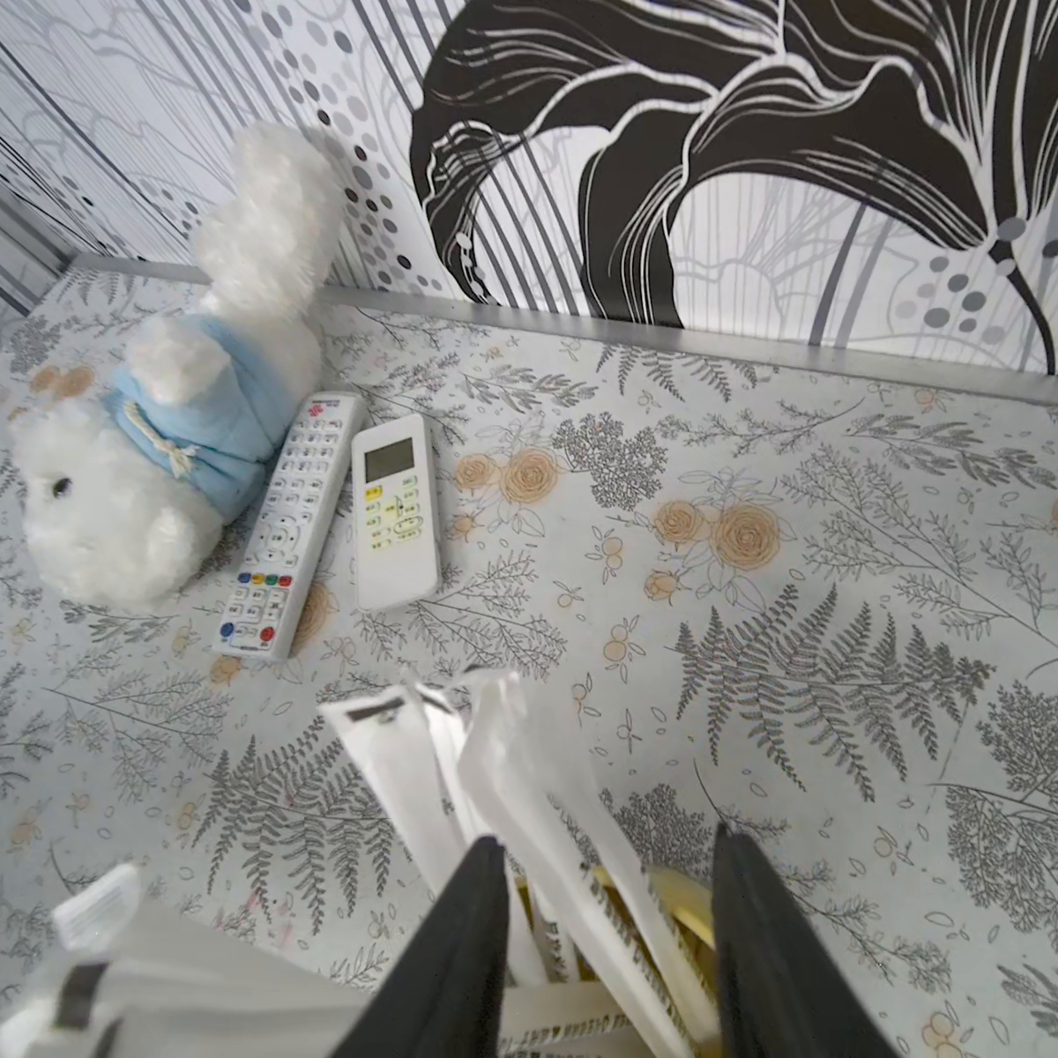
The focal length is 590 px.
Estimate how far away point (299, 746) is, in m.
0.350
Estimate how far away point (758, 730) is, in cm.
30.3
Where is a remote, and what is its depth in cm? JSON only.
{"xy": [280, 556], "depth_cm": 38.4}
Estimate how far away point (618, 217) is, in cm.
38.6
